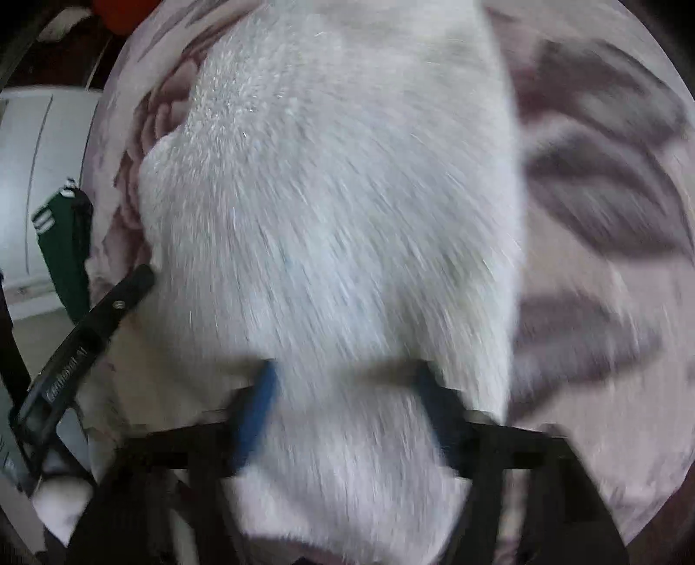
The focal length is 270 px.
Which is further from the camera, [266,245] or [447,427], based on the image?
[266,245]

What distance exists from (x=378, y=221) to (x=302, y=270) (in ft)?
0.118

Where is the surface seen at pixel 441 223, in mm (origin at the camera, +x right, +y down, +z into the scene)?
(38, -29, 98)

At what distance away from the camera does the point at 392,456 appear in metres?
0.111

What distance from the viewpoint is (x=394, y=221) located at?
0.333 ft

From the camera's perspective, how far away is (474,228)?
0.097m

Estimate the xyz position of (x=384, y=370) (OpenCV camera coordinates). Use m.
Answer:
(0.016, 0.031, 0.108)

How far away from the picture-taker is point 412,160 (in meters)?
0.099

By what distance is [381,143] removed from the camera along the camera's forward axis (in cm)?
10.0

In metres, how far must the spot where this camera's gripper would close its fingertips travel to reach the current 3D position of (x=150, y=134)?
0.323

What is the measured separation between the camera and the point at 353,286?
106 mm

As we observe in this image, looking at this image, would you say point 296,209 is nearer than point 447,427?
No

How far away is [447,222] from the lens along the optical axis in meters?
0.098

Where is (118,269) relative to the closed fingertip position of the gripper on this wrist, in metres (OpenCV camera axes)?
(-0.289, -0.070, 0.117)

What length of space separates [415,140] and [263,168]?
0.222 feet

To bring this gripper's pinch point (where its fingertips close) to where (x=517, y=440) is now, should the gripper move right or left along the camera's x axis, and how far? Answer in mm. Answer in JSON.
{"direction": "right", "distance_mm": 48}

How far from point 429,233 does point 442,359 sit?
2.00 inches

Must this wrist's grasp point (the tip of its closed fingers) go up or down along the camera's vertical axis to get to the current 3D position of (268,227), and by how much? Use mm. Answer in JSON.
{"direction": "up", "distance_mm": 66}

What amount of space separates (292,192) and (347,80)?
72 millimetres

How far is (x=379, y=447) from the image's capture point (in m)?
0.112

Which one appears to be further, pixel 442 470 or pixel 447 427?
pixel 442 470

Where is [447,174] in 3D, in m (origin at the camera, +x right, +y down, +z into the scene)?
(0.042, -0.050, 0.097)

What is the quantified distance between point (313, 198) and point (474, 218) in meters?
0.066

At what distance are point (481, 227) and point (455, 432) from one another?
0.077 meters

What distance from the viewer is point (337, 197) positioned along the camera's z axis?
0.104 m
